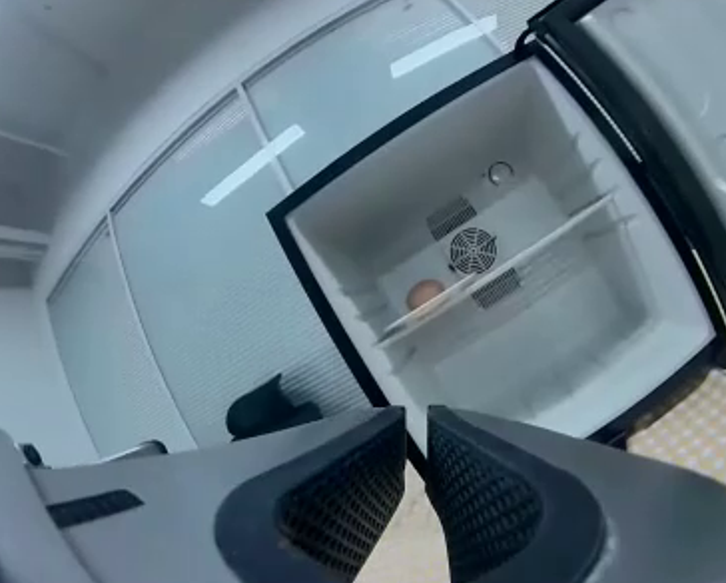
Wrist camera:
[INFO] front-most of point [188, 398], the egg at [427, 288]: The egg at [427, 288]
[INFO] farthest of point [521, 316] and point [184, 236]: Point [184, 236]
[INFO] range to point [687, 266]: 22.6 cm
